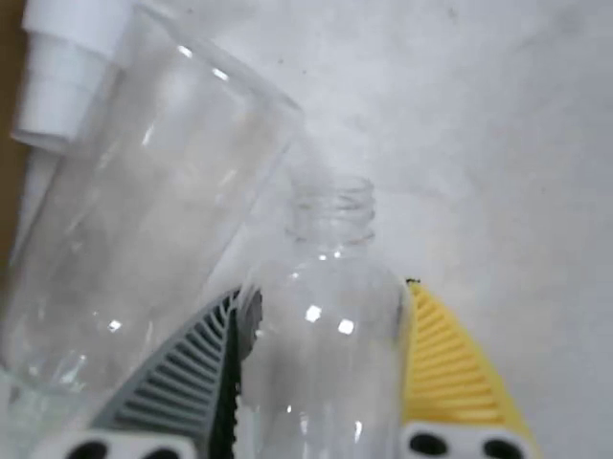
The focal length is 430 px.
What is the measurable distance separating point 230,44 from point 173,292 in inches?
3.06

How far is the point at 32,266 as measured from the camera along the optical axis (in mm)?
144

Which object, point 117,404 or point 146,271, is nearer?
point 117,404

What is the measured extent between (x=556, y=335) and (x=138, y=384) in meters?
0.12

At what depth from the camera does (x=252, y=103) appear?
123 mm

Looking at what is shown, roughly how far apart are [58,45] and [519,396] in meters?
0.17

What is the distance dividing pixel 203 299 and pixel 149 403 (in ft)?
0.19

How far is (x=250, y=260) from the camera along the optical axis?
13.4cm

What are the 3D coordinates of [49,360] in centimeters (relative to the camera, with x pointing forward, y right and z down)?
(15.2, -9.1, 4.5)

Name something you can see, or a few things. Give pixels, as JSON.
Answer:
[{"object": "clear open-necked bottle", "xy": [330, 326]}]

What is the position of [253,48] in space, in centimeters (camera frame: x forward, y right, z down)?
(11.9, -1.5, -5.0)

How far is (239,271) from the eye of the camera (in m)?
0.14

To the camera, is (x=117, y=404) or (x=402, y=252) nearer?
(x=117, y=404)

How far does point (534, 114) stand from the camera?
115mm

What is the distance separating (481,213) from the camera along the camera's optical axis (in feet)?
0.40

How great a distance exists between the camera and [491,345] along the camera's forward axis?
0.434 ft

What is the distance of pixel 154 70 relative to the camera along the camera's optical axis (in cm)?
12.4

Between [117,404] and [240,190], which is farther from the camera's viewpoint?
[240,190]
